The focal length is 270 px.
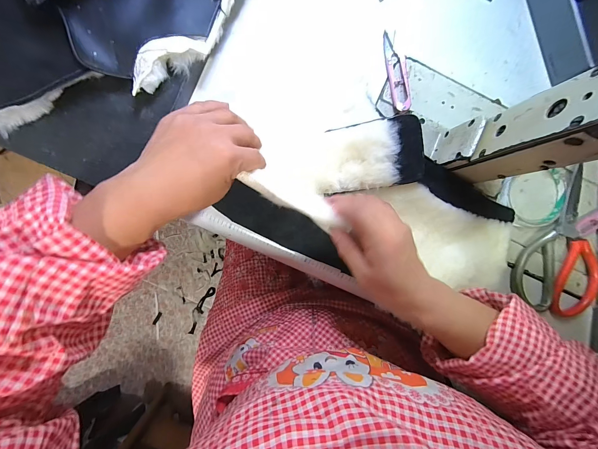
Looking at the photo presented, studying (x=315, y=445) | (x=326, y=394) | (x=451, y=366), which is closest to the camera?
(x=315, y=445)

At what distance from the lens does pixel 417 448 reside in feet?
0.470

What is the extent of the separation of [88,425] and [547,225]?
1286mm

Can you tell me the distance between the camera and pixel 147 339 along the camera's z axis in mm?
1038

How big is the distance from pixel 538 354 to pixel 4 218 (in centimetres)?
40.1

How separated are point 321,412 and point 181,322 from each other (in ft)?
3.357

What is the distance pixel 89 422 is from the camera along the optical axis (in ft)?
2.836

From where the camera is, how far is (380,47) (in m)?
0.321

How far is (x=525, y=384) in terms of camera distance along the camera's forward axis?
0.222 m

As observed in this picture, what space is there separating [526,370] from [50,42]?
1.698 ft

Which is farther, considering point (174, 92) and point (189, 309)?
point (189, 309)

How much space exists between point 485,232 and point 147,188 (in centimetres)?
34.4

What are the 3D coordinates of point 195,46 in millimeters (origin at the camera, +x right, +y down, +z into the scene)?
(-102, -176, 263)

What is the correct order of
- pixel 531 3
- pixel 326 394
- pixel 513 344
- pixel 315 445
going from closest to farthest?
pixel 315 445, pixel 326 394, pixel 513 344, pixel 531 3

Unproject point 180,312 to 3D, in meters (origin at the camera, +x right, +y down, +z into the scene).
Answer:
(-0.461, 0.344, 1.038)

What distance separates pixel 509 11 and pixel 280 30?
0.945ft

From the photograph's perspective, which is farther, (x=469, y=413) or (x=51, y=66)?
(x=51, y=66)

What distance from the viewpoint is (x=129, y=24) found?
25.4 cm

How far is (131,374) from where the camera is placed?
103.9cm

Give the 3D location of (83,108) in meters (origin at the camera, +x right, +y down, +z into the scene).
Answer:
(-0.219, -0.118, 0.271)

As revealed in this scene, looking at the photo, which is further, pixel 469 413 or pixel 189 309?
pixel 189 309

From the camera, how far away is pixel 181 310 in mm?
1037

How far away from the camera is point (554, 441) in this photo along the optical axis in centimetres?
22.0
